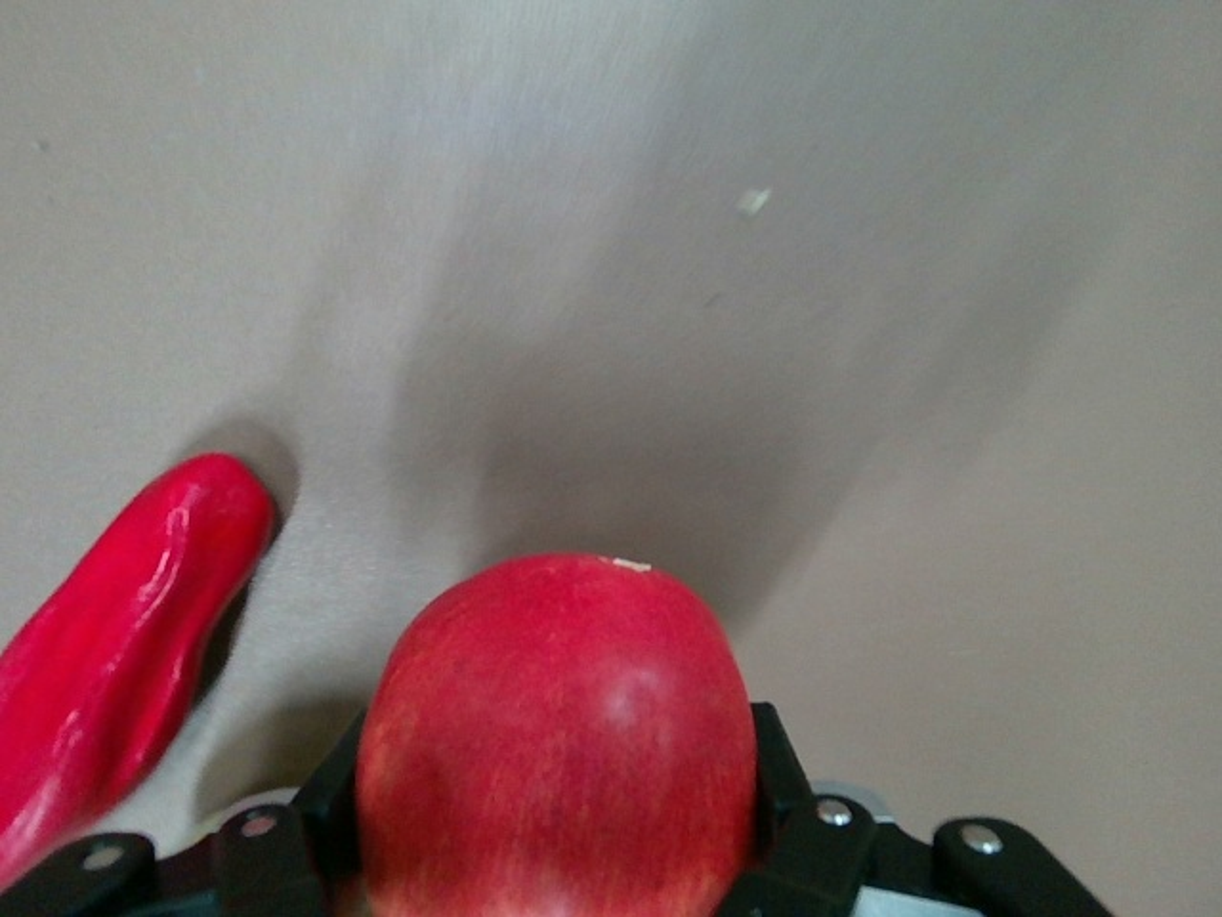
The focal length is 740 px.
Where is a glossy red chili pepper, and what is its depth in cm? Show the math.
Pixel: (119, 640)
Endpoints: (42, 606), (179, 724)
Apparent size = √((179 − 42)² + (724 − 606)²) = 181 px
Physical size ≈ 3.8 cm
Distance from the camera = focal length × physical size / apparent size = 740 × 3.8 / 181 = 15.5 cm
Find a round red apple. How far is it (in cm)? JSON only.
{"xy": [560, 742], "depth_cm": 11.9}
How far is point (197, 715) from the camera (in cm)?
18.4
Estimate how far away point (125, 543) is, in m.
0.149
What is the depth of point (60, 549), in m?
0.173
